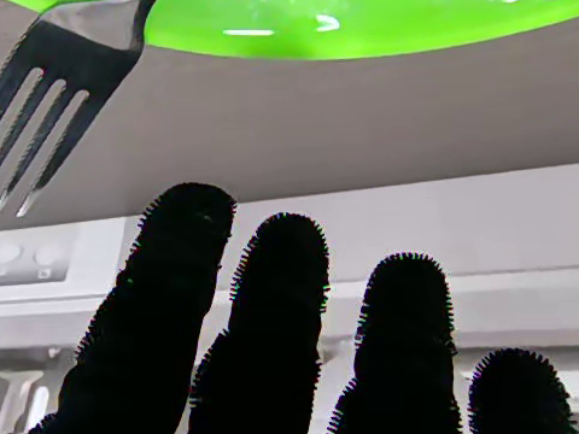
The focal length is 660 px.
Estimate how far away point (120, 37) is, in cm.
14.2
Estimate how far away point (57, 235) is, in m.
0.481
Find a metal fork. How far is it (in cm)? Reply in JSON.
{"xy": [85, 37], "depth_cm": 14.0}
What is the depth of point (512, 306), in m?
0.321
